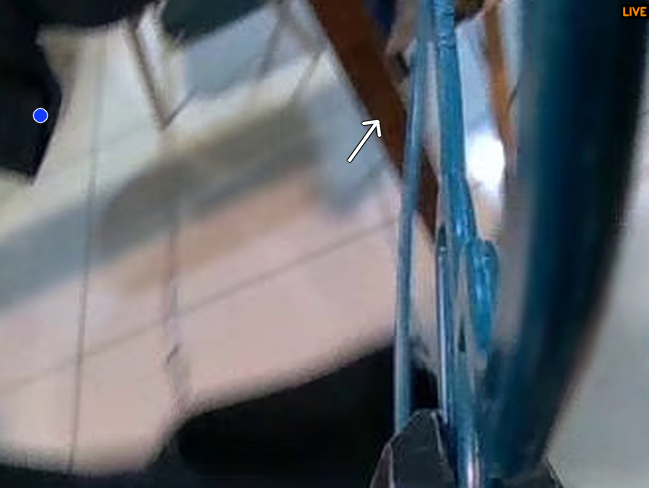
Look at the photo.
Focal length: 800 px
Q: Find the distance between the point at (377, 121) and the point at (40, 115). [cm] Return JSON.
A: {"estimate_cm": 29.2}
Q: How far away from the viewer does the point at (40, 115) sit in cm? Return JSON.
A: {"estimate_cm": 72.5}
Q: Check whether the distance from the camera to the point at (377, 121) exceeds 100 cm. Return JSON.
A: {"estimate": false}
